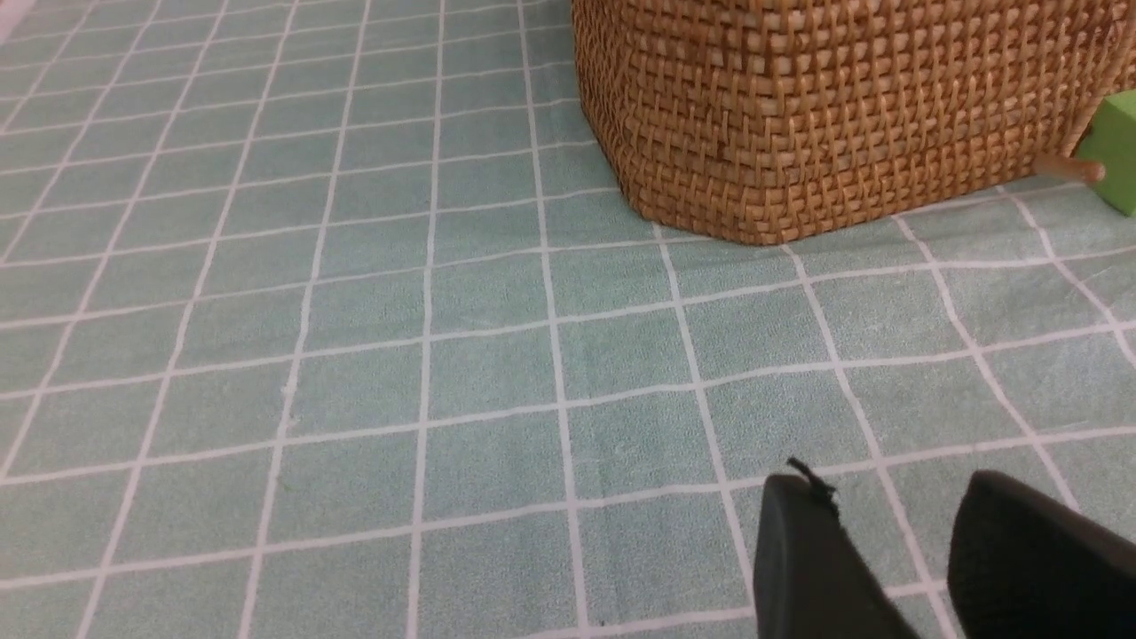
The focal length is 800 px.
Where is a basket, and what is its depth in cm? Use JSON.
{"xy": [799, 116], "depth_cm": 28.1}
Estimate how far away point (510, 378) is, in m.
0.283
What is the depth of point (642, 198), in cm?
33.2
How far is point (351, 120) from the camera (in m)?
0.413
